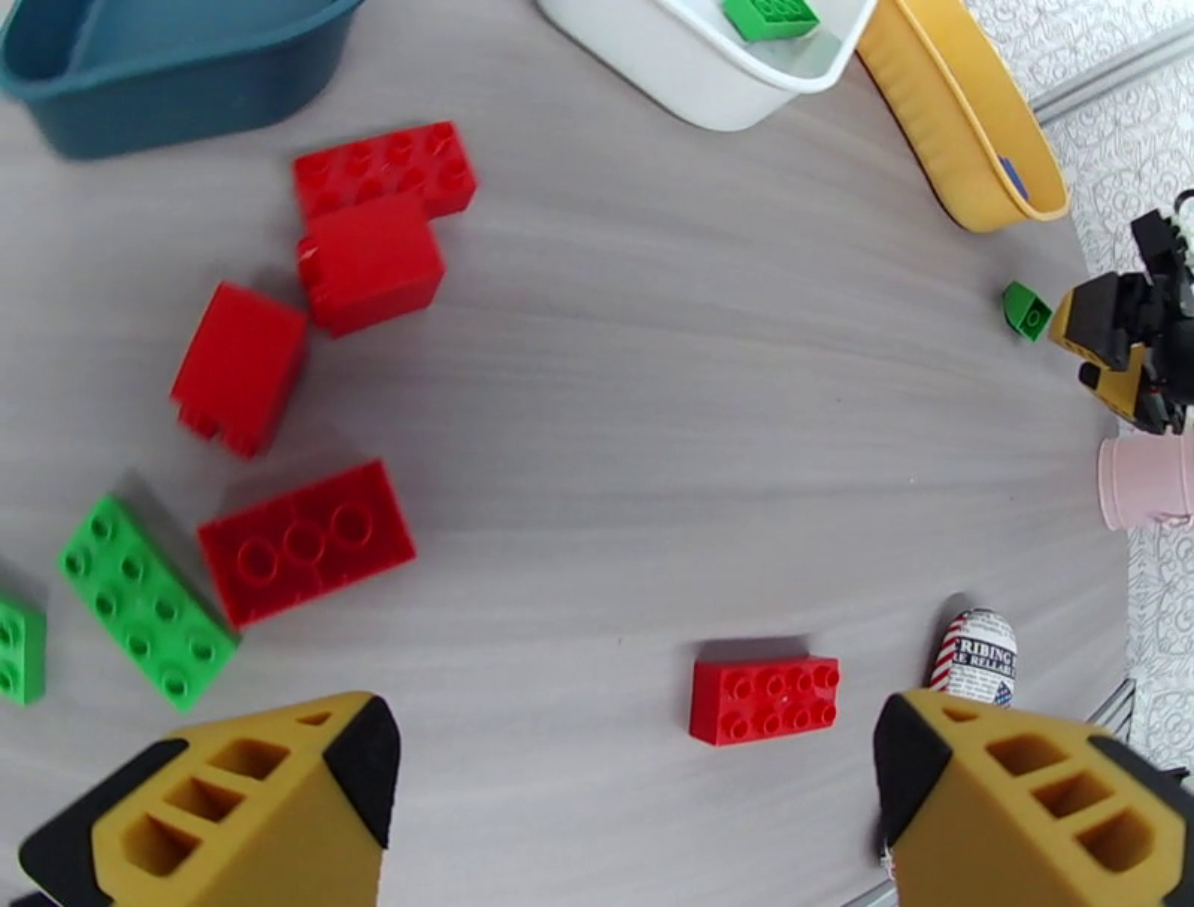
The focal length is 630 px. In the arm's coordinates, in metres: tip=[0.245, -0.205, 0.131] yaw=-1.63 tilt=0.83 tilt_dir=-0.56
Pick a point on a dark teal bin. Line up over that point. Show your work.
Dark teal bin: pixel (200, 76)
Going straight down, the gripper lands at: (448, 658)
Error right in the picture: about -0.113 m
Error up in the picture: about 0.166 m
Picture right, in the arm's axes = (cos(yaw), sin(yaw)) = (cos(-1.63), sin(-1.63)) = (-0.059, -0.998)
Picture up, in the arm's axes = (-sin(yaw), cos(yaw)) = (0.998, -0.059)
Move = error right * picture right + error up * picture up = -0.113 * (-0.059, -0.998) + 0.166 * (0.998, -0.059) = (0.172, 0.103) m
Goal = tip + move = (0.245, -0.205) + (0.172, 0.103) = (0.417, -0.102) m
Distance to move = sqrt(0.172^2 + 0.103^2) = 0.200 m
Lined up already (within 0.02 m)? 0.200 >= 0.02, so no
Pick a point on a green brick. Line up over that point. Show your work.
Green brick: pixel (118, 572)
Going straight down, the gripper lands at: (448, 658)
Error right in the picture: about -0.112 m
Error up in the picture: about 0.019 m
Picture right, in the arm's axes = (cos(yaw), sin(yaw)) = (cos(-1.63), sin(-1.63)) = (-0.059, -0.998)
Picture up, in the arm's axes = (-sin(yaw), cos(yaw)) = (0.998, -0.059)
Move = error right * picture right + error up * picture up = -0.112 * (-0.059, -0.998) + 0.019 * (0.998, -0.059) = (0.026, 0.111) m
Goal = tip + move = (0.245, -0.205) + (0.026, 0.111) = (0.271, -0.094) m
Distance to move = sqrt(0.026^2 + 0.111^2) = 0.114 m
Lined up already (within 0.02 m)? 0.114 >= 0.02, so no
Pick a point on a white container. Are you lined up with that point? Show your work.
White container: pixel (678, 48)
Going straight down, the gripper lands at: (448, 658)
Error right in the picture: about 0.062 m
Error up in the picture: about 0.242 m
Picture right, in the arm's axes = (cos(yaw), sin(yaw)) = (cos(-1.63), sin(-1.63)) = (-0.059, -0.998)
Picture up, in the arm's axes = (-sin(yaw), cos(yaw)) = (0.998, -0.059)
Move = error right * picture right + error up * picture up = 0.062 * (-0.059, -0.998) + 0.242 * (0.998, -0.059) = (0.238, -0.076) m
Goal = tip + move = (0.245, -0.205) + (0.238, -0.076) = (0.483, -0.281) m
Distance to move = sqrt(0.238^2 + (-0.076)^2) = 0.250 m
Lined up (within 0.02 m)? 0.250 >= 0.02, so no
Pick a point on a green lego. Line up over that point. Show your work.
Green lego: pixel (1026, 309)
Going straight down, the gripper lands at: (448, 658)
Error right in the picture: about 0.384 m
Error up in the picture: about 0.208 m
Picture right, in the arm's axes = (cos(yaw), sin(yaw)) = (cos(-1.63), sin(-1.63)) = (-0.059, -0.998)
Picture up, in the arm's axes = (-sin(yaw), cos(yaw)) = (0.998, -0.059)
Move = error right * picture right + error up * picture up = 0.384 * (-0.059, -0.998) + 0.208 * (0.998, -0.059) = (0.185, -0.396) m
Goal = tip + move = (0.245, -0.205) + (0.185, -0.396) = (0.430, -0.601) m
Distance to move = sqrt(0.185^2 + (-0.396)^2) = 0.437 m
Lined up already (within 0.02 m)? 0.437 >= 0.02, so no
